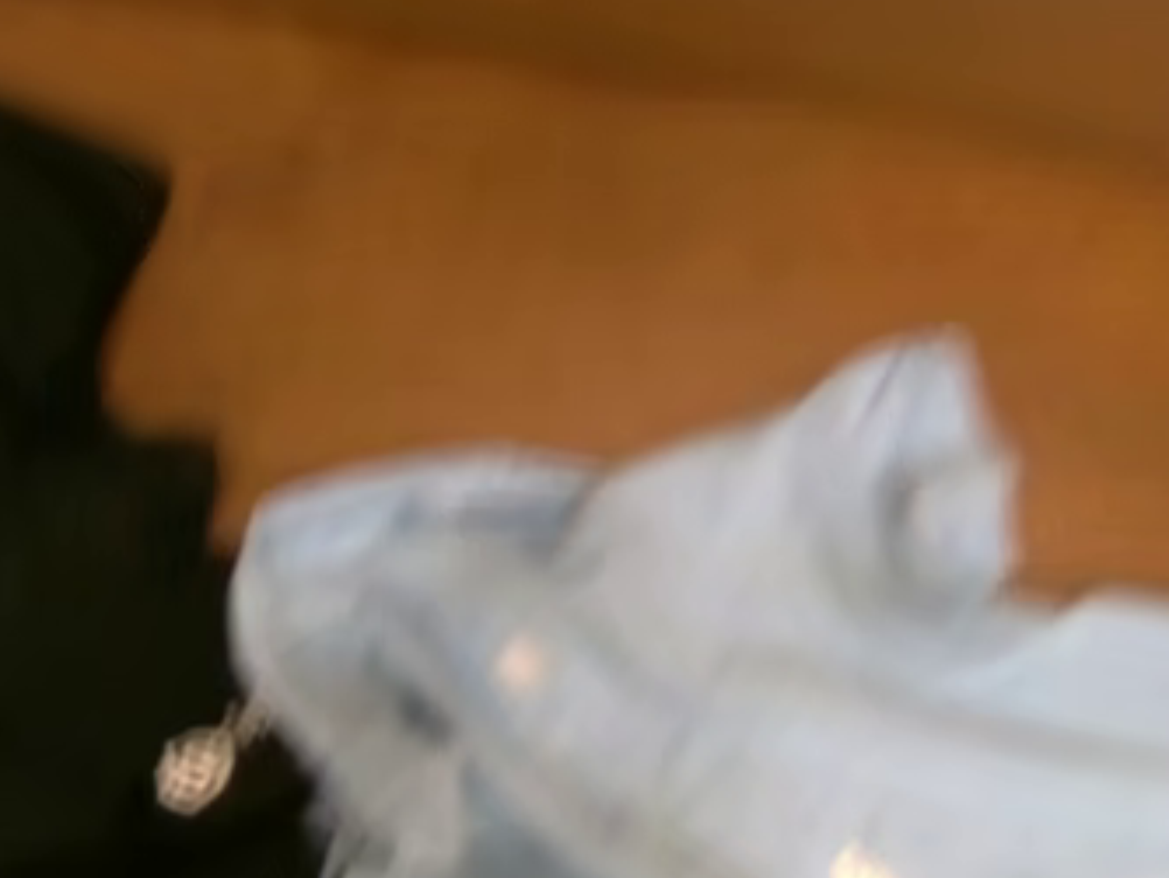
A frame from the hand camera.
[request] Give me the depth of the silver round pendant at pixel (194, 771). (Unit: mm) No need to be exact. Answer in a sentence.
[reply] The silver round pendant at pixel (194, 771) appears at a camera distance of 302 millimeters.
